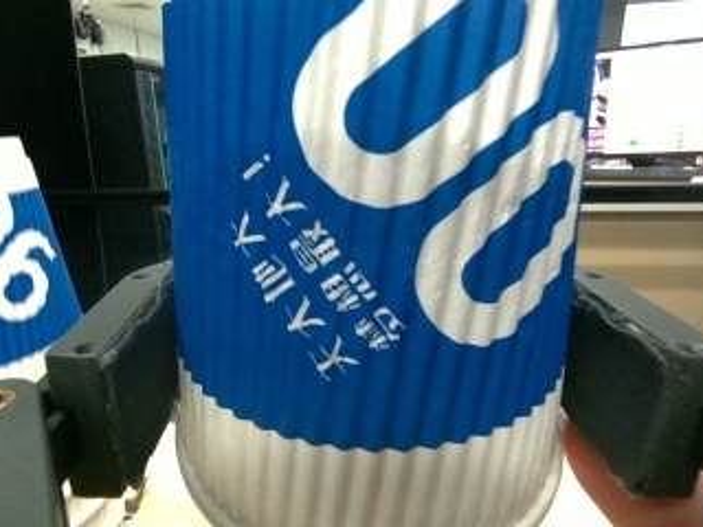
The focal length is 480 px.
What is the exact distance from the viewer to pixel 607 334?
0.079 m

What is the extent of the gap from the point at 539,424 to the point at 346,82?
0.057m

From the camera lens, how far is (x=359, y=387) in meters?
0.062

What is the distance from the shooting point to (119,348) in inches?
2.58

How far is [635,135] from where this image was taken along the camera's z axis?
64.93 inches

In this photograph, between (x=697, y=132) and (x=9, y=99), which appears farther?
(x=697, y=132)

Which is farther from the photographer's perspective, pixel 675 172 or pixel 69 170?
pixel 675 172

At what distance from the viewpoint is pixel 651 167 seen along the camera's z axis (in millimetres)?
1666

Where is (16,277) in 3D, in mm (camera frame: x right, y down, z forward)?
(-108, 5, 147)

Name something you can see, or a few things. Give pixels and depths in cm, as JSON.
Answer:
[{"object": "monitor", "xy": [686, 99], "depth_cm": 157.5}, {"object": "cup", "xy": [374, 253], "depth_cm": 5.7}]

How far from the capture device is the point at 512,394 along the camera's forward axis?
68mm

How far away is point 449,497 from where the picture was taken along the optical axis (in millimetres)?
68

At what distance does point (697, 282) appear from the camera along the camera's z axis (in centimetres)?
145.6

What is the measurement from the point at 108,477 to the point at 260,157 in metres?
0.052

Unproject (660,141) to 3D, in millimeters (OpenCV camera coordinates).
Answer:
(1017, -403, 1635)

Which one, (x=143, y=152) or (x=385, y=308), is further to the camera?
(x=143, y=152)

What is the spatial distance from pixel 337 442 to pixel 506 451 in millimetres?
25
